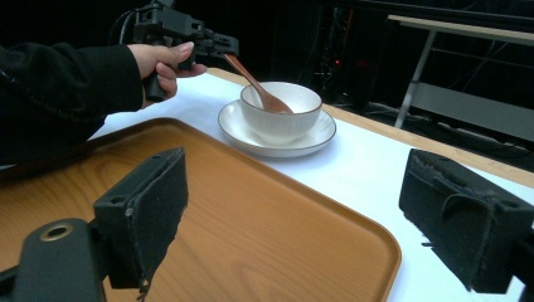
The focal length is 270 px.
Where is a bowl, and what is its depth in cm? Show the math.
Location: (278, 128)
Edge pixels: (242, 113), (319, 113)
Size in pixels = 319 − 242 = 77 px
Actual size ≈ 10.2 cm
Depth = focal length × actual size ÷ size in pixels = 270 × 10.2 ÷ 77 = 35.8 cm
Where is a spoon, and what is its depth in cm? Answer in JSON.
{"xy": [275, 105], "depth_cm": 41.9}
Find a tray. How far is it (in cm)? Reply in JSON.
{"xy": [271, 244], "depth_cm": 25.6}
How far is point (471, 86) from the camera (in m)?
1.614
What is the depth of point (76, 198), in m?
0.284
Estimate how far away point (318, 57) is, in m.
1.950
